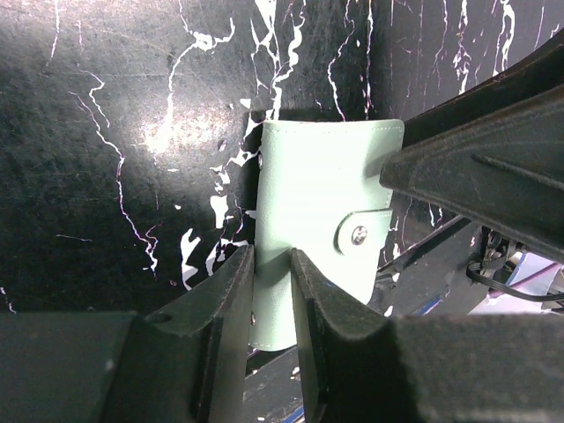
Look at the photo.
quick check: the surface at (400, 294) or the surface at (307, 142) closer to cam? surface at (307, 142)
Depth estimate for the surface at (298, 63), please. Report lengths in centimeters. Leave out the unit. 13.6
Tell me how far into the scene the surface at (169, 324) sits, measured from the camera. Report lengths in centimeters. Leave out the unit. 6.8
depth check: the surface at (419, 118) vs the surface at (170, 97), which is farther surface at (419, 118)
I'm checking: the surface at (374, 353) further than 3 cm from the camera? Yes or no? Yes.
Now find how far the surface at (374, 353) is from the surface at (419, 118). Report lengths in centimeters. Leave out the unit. 15.5
